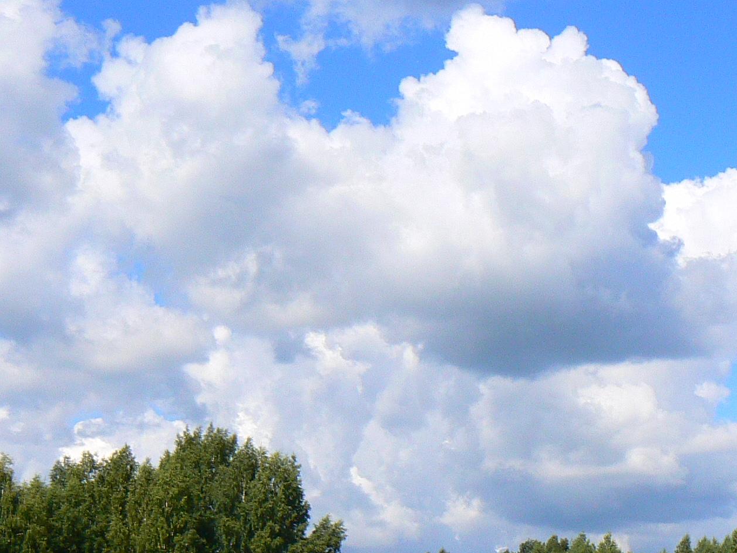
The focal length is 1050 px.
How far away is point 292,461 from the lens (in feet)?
190

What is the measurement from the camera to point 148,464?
62.1m

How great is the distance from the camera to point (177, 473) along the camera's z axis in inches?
2167

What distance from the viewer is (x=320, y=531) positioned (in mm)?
55832

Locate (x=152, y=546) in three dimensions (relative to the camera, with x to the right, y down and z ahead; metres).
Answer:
(-10.93, 13.70, 52.13)

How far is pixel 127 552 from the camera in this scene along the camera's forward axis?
177 ft

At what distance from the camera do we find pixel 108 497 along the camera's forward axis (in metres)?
62.1

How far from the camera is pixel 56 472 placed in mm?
78556

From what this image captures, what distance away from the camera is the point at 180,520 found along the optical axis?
52.6m

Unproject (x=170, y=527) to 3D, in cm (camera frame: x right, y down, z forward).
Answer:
(-1013, 1288, 5272)

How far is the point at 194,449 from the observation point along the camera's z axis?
66335 mm
